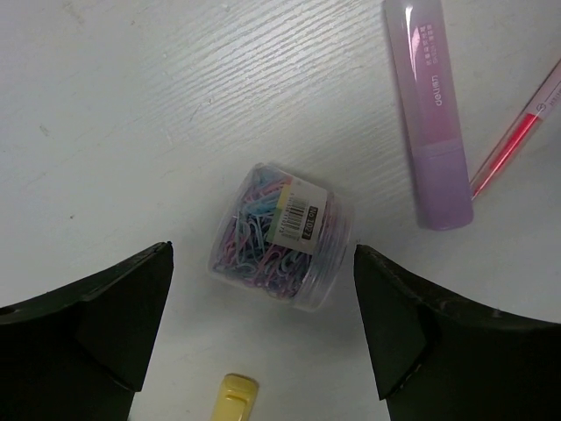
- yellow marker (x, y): [237, 396]
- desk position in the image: [132, 105]
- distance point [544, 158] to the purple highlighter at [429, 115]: 7.0 cm.
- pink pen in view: 1.
